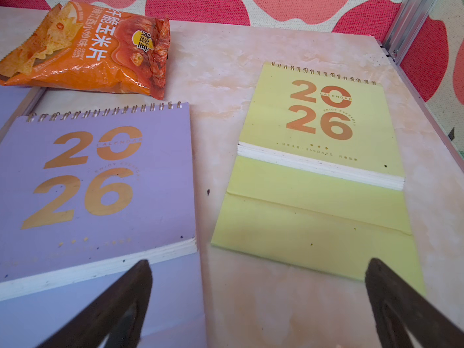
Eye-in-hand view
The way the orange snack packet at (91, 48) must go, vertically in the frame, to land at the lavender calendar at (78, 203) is down.
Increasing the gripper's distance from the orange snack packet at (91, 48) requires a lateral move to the right.
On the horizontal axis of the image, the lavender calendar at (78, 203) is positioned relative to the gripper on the left.
